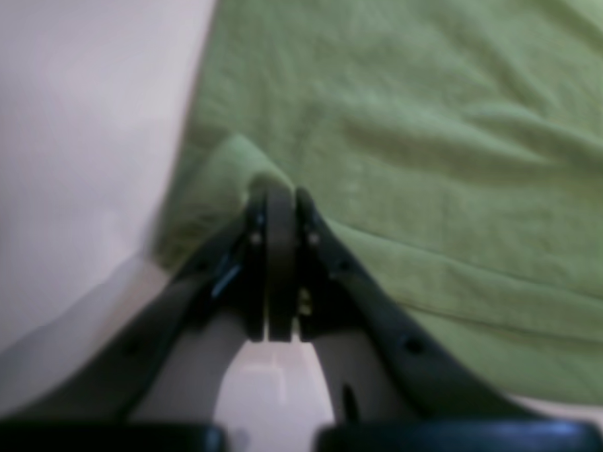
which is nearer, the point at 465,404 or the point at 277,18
The point at 465,404
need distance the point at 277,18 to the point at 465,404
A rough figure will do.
Around 18cm
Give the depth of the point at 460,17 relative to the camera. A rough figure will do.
Around 22cm
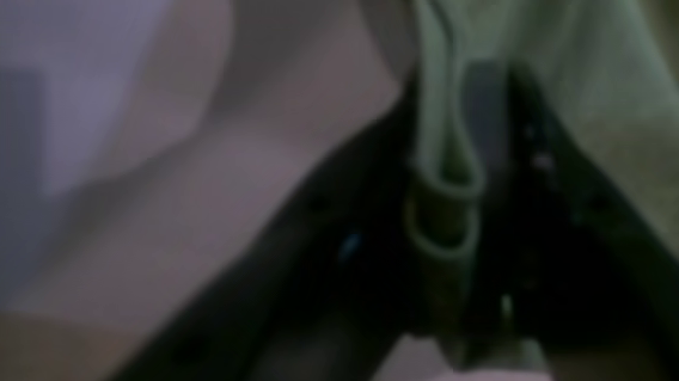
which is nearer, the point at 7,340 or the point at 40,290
The point at 40,290
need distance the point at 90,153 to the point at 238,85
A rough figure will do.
Around 3cm
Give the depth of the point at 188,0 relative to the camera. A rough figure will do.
Around 13cm
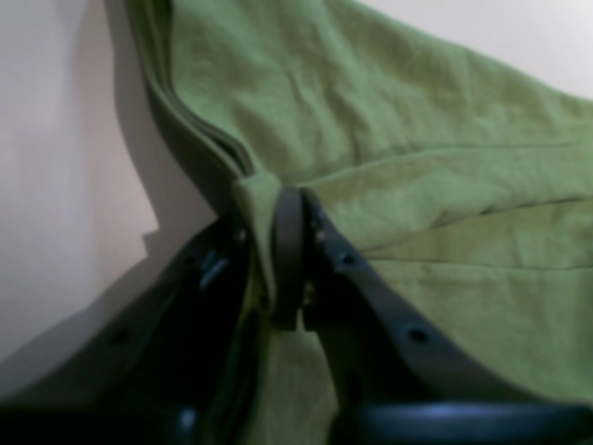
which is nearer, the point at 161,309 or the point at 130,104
The point at 161,309
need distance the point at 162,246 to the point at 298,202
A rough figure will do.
Around 5cm
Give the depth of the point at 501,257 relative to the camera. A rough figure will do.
Around 18cm
